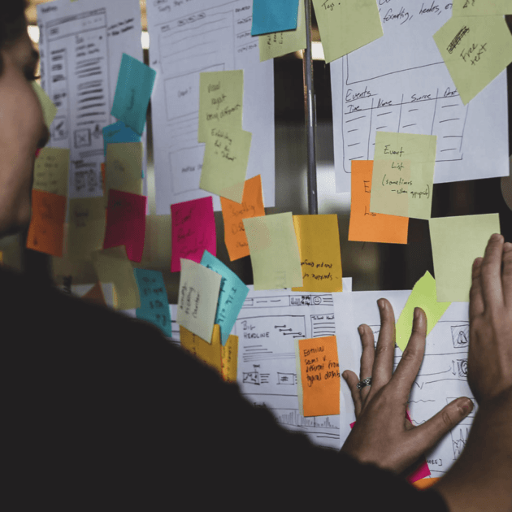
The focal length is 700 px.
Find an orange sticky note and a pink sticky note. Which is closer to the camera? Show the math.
Orange sticky note: pixel (367, 219), depth ≈ 63.4 cm
Pink sticky note: pixel (193, 231), depth ≈ 74.5 cm
Comparison: 63.4 < 74.5
Closer: orange sticky note
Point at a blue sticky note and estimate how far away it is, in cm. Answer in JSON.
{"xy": [226, 295], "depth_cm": 72.2}
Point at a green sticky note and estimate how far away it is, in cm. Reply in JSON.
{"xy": [459, 251], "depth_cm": 60.0}
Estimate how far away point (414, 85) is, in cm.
60.9
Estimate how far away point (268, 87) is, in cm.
68.4
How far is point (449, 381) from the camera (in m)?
0.607
